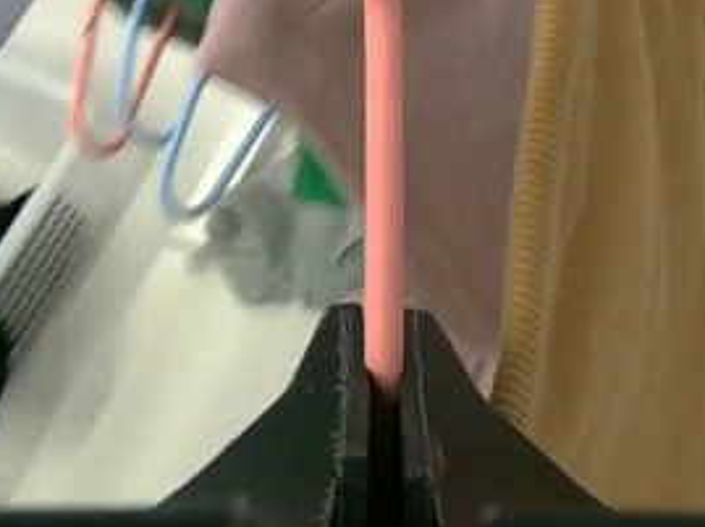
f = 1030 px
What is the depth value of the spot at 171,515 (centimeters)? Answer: Approximately 3.6cm.
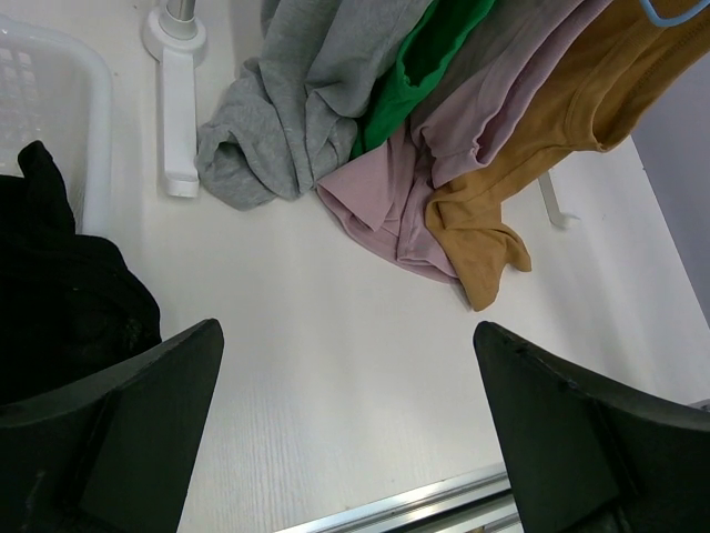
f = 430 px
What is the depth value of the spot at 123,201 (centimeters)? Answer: Approximately 37.7cm.
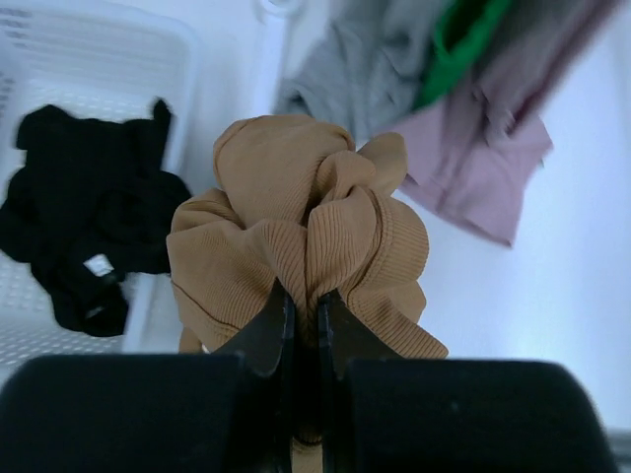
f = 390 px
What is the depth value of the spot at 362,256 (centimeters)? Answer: Approximately 13.0cm.
